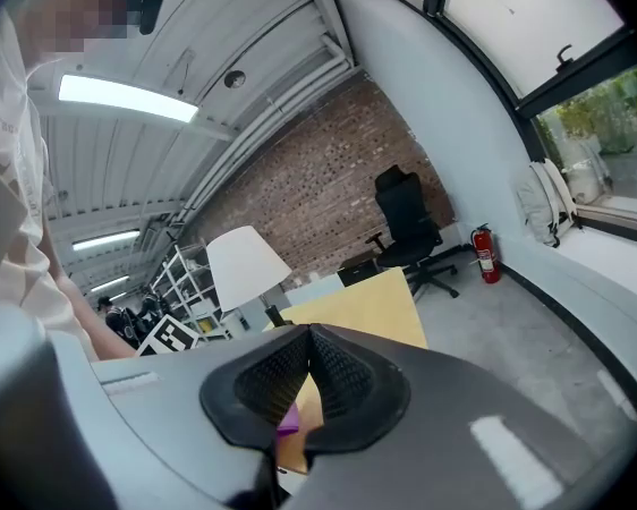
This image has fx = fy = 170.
[request] Give an estimate of the distance between the surface at column 433, row 303 and the white shade at column 246, row 264. A rough figure will do. Reply in plain English.
[reply] The vector from the surface at column 433, row 303 to the white shade at column 246, row 264 has a length of 157 cm.
[request] Under 90 cm from the camera, the white shade at column 246, row 264?
[reply] yes
[request] For the log: distance between the surface at column 361, row 302 and the surface at column 309, row 220? A rough figure will do. Reply in plain English.
[reply] Going straight from the surface at column 361, row 302 to the surface at column 309, row 220 covers 186 cm.
[request] camera to the surface at column 361, row 302 distance pls
A rough figure will do. Reply in plain English.
[reply] From the viewpoint of this photo, the surface at column 361, row 302 is 54 cm away.
[request] Say how far the surface at column 341, row 197 is from the surface at column 223, row 189. A rough figure will do. Reply in plain English.
[reply] Between the surface at column 341, row 197 and the surface at column 223, row 189, the distance is 206 cm.
[request] Guess how far the surface at column 433, row 303 is from the lens. A rough figure will do. Reply in plain English.
[reply] The distance between the lens and the surface at column 433, row 303 is 134 cm.
